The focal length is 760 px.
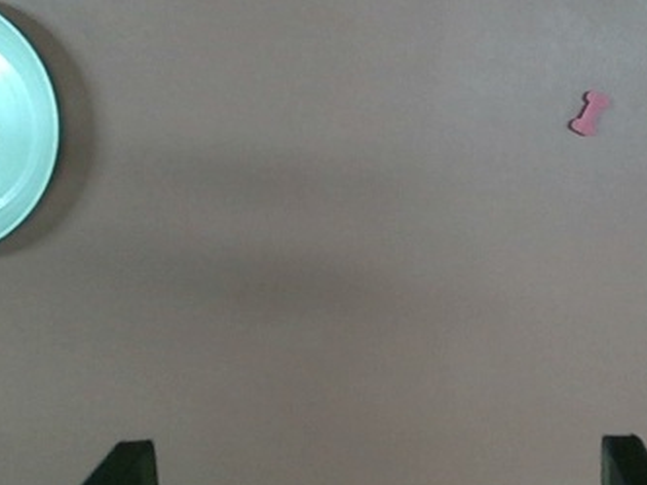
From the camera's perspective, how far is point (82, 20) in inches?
22.83

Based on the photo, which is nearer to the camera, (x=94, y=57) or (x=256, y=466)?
(x=94, y=57)

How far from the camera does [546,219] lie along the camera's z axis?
556 millimetres

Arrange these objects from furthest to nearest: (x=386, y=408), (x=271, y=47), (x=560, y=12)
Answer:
1. (x=386, y=408)
2. (x=271, y=47)
3. (x=560, y=12)

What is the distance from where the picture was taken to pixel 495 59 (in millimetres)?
540

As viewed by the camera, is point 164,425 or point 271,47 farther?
point 164,425

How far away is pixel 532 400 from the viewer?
1.915ft

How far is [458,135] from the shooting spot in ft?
1.819

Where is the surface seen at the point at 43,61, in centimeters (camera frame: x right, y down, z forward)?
(-20.9, -13.8, 59.0)

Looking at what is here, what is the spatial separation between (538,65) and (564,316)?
7.60 inches

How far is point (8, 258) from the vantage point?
24.50 inches

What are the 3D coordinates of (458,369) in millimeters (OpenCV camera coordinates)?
(106, 98, 587)

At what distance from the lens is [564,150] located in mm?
545

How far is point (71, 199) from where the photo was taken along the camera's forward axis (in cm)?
60.7

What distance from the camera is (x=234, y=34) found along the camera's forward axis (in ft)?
1.854

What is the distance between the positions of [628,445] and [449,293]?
0.442m

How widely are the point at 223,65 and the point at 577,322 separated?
1.093ft

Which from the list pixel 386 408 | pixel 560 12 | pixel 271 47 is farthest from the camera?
pixel 386 408

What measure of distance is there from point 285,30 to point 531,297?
27.4cm

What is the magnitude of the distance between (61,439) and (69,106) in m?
0.263

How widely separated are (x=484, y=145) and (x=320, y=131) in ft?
0.405

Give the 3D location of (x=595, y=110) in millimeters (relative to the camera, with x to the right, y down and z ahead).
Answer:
(202, -98, 534)

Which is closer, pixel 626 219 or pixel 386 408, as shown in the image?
pixel 626 219
